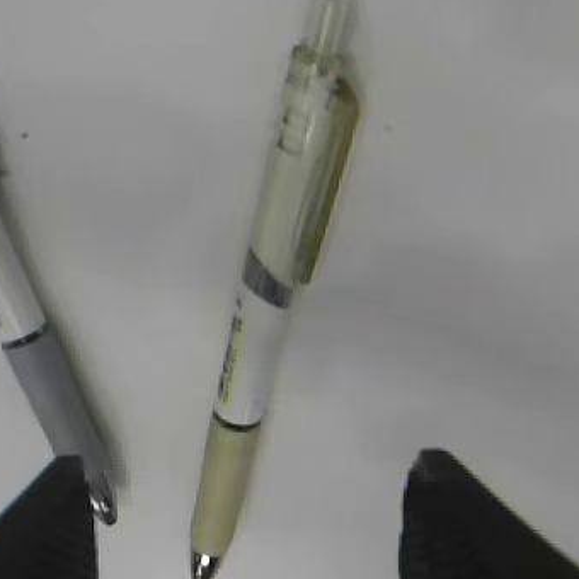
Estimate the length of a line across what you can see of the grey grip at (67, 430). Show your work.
Physical span ≈ 1.2 cm
Edges: (48, 440), (95, 417)
Span in pixels = √((95 - 48)² + (440 - 417)²) = 52 px
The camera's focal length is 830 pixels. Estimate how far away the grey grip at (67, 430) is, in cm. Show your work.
Depth = focal length · physical span / span in pixels = 830 · 1.2 / 52 = 19.2 cm
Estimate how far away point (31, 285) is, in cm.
19.6
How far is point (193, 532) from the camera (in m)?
0.209
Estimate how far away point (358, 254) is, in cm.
18.2
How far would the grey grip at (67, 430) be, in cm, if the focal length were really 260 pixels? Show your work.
Depth = focal length · physical span / span in pixels = 260 · 1.2 / 52 = 6.0 cm
